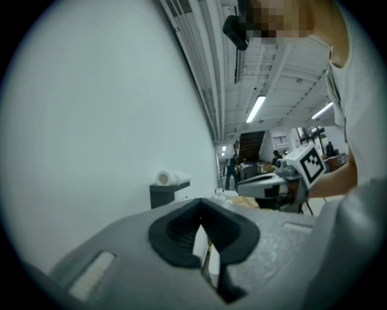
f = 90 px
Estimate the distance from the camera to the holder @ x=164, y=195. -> 12.0 in
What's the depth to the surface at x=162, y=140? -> 15.8 in
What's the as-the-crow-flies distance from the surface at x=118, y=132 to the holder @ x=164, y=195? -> 9.8 in
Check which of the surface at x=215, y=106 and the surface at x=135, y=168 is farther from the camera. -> the surface at x=215, y=106
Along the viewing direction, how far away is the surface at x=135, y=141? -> 9.9 in
